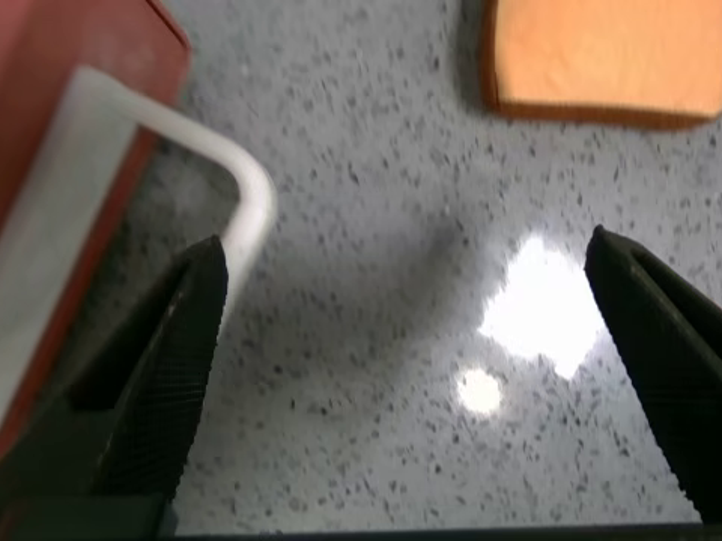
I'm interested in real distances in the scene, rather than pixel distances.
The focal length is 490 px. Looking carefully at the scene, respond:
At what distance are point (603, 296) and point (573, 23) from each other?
0.093 metres

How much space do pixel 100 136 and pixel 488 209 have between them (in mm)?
126

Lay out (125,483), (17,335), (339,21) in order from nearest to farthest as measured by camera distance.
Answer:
(125,483), (17,335), (339,21)

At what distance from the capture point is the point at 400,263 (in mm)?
178

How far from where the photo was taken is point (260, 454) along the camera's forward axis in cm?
18.2

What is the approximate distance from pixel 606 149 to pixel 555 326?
0.069 metres

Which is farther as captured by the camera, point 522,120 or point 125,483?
point 522,120

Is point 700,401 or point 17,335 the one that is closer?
point 700,401

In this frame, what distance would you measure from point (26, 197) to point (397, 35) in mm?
128

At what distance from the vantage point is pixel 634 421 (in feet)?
0.606

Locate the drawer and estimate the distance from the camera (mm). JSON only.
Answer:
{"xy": [2, 151], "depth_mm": 108}

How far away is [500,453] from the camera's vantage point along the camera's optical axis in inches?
7.25

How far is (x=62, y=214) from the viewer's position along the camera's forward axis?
5.14 inches

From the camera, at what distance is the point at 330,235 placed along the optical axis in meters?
0.177

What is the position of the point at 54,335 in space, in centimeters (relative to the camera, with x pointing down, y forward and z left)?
(2.2, 16.3, 10.2)

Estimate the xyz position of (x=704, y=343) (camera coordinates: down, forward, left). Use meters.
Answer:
(0.013, 0.083, -0.060)

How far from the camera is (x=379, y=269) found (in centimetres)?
17.8

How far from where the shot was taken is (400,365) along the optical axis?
18.1 cm
